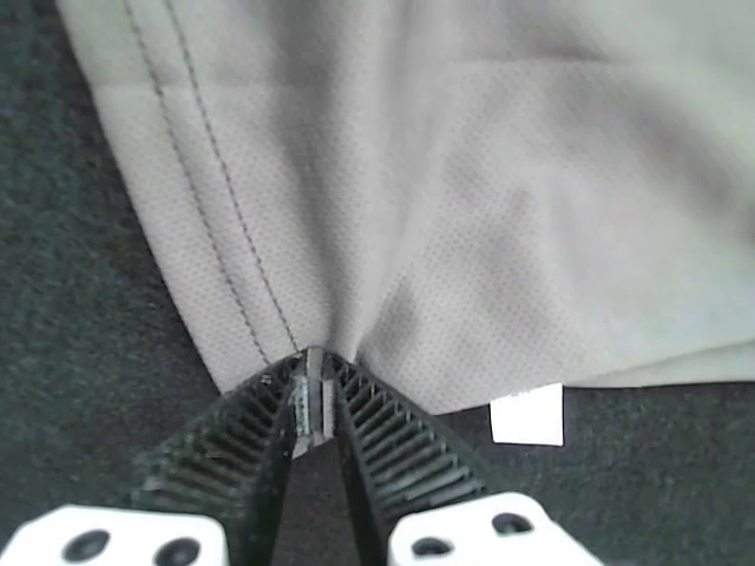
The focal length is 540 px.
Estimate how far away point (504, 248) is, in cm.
16.0
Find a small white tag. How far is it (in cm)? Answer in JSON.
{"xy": [527, 415], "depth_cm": 18.7}
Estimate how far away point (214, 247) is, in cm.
14.9
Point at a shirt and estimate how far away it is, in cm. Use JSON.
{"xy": [472, 212], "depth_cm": 15.9}
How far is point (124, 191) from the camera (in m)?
0.14
